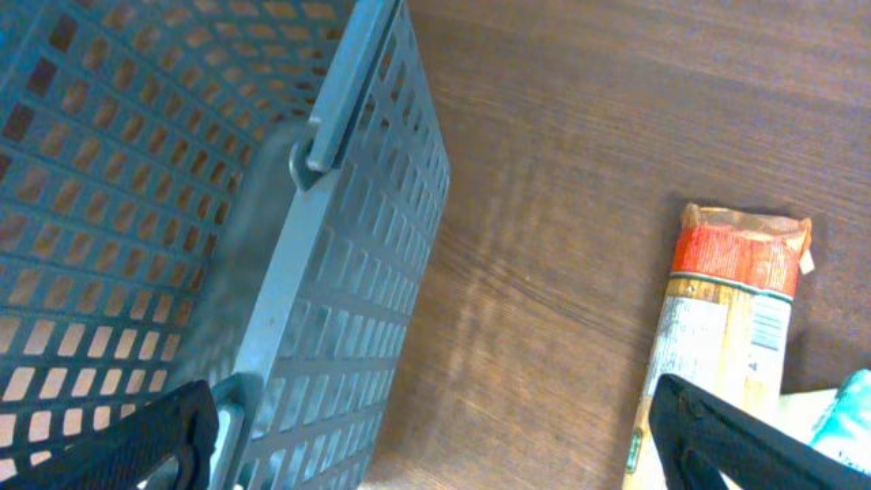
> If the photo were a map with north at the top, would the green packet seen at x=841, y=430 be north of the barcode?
No
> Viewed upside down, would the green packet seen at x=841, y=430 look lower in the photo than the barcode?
No
